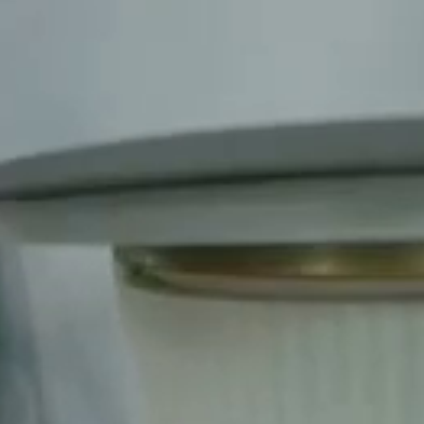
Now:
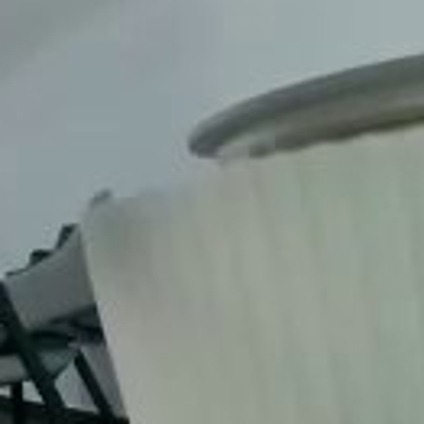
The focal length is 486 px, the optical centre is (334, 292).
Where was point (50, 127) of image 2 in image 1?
out of view
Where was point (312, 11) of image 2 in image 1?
out of view
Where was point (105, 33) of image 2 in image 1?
out of view
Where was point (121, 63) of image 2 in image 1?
[3, 33]
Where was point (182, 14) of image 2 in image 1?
out of view
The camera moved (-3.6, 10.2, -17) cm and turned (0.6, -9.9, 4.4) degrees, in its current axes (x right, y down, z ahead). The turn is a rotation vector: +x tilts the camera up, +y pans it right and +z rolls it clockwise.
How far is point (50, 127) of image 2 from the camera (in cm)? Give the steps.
In image 1: out of view, so can't triangulate
Depth ~ 131.1 cm
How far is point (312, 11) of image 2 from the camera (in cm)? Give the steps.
In image 1: out of view, so can't triangulate
Depth ~ 88.8 cm
